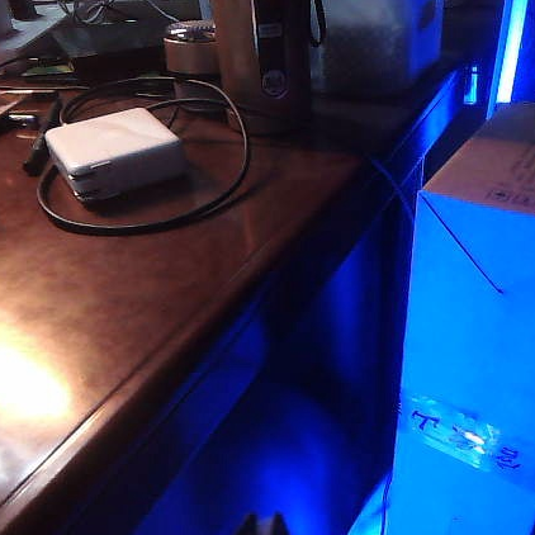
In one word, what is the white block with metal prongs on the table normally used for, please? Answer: Charging
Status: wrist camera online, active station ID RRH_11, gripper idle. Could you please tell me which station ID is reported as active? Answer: The active station ID is RRH_11.
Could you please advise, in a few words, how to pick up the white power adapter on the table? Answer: Grip its sides, avoiding the prongs.
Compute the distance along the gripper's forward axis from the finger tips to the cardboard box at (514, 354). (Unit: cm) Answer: 22.5 centimeters in the pointing direction.
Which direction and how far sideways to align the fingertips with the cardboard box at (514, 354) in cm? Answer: 12.5 centimeters right, roughly.
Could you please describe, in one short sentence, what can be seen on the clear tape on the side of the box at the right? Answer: There are dark handwritten-looking marks on the tape.
